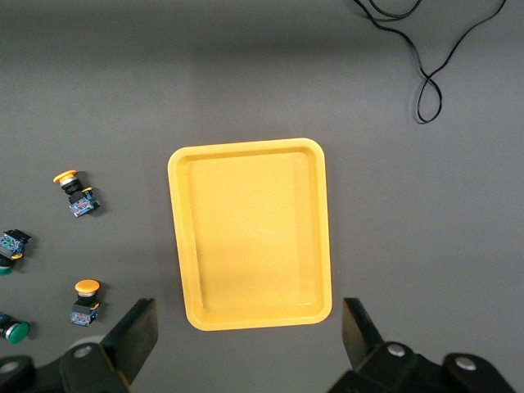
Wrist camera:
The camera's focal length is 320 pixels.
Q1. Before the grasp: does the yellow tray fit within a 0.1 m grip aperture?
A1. no

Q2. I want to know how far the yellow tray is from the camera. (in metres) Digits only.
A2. 0.571

